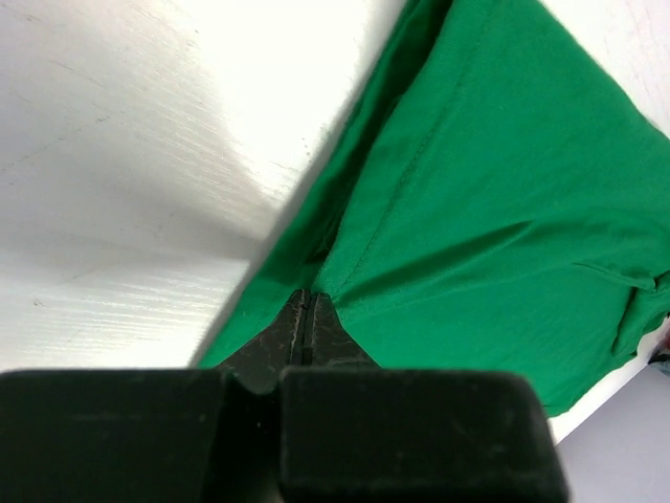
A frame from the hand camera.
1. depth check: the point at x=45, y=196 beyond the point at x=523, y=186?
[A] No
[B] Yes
[A]
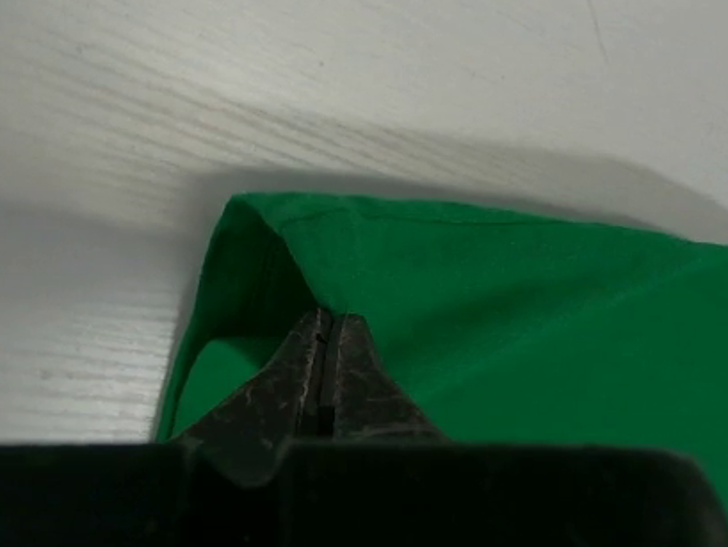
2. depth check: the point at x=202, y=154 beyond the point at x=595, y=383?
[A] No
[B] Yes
[A]
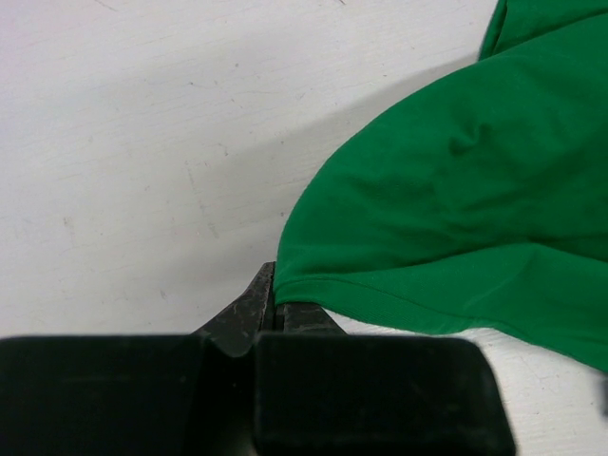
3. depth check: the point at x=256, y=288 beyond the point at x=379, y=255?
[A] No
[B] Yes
[A]
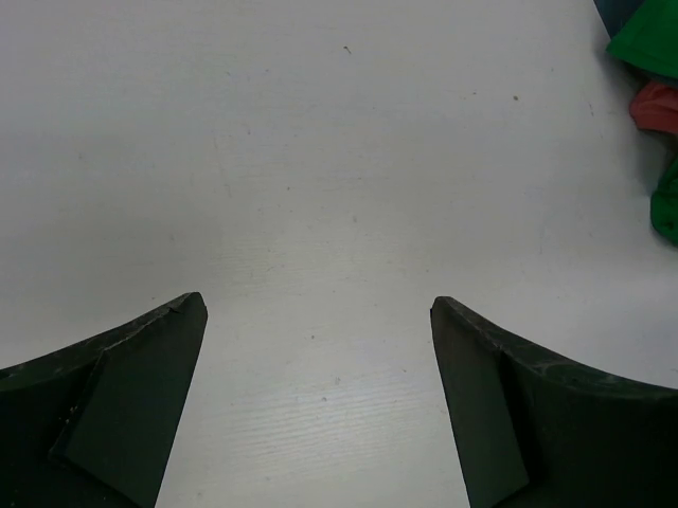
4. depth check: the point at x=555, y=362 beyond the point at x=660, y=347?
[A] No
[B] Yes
[A]
